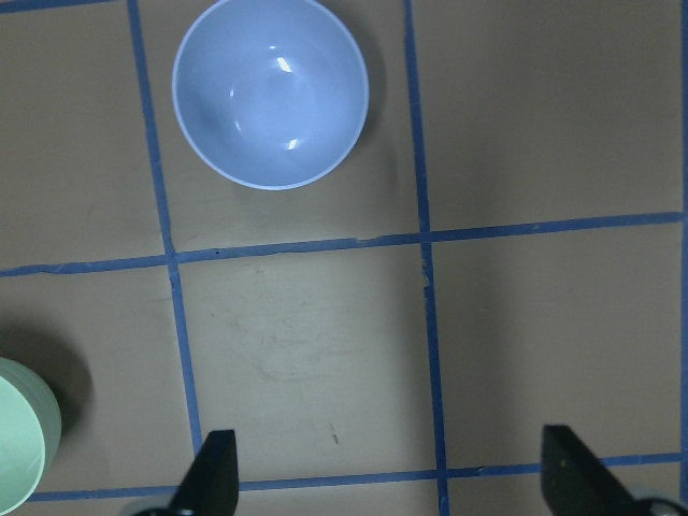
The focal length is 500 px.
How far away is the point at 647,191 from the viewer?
454 mm

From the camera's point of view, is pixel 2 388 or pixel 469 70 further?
pixel 2 388

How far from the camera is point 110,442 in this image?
501mm

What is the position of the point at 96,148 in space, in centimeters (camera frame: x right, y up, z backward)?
(-23.0, 10.2, -45.7)

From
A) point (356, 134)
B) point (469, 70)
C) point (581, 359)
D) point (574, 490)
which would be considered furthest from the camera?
point (581, 359)

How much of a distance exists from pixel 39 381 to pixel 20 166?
0.658 feet

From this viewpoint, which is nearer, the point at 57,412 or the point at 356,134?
the point at 356,134

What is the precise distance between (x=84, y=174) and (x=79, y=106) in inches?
2.39

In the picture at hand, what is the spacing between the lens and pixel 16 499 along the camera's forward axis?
442 mm

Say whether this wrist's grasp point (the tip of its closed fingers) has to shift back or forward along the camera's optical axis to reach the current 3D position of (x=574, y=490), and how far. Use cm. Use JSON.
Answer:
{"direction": "back", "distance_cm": 3.6}

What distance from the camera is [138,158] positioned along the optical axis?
0.46 meters

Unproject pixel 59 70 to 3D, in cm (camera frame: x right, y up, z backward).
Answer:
(-25.9, 17.1, -44.7)

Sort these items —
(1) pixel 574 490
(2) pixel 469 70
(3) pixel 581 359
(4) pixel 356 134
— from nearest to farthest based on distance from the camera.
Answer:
(1) pixel 574 490 → (4) pixel 356 134 → (2) pixel 469 70 → (3) pixel 581 359

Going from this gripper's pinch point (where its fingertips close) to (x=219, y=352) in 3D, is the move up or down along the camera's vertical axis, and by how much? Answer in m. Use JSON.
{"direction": "down", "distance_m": 0.032}

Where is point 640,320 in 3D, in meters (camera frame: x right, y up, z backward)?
(0.278, -0.058, -0.472)

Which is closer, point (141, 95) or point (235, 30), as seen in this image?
point (235, 30)

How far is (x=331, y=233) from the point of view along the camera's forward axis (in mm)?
466

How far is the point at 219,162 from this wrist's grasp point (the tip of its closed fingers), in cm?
29.4

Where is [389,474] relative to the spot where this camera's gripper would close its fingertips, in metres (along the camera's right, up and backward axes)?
(0.030, -0.158, -0.339)

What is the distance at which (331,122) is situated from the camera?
1.425 feet

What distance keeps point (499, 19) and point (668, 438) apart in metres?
0.43

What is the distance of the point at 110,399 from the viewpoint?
49.4 cm

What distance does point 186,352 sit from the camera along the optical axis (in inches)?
19.10

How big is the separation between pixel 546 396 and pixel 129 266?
420mm

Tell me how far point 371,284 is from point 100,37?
0.33 metres

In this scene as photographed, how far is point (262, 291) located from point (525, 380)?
267 mm

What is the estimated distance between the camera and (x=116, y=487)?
0.51 m
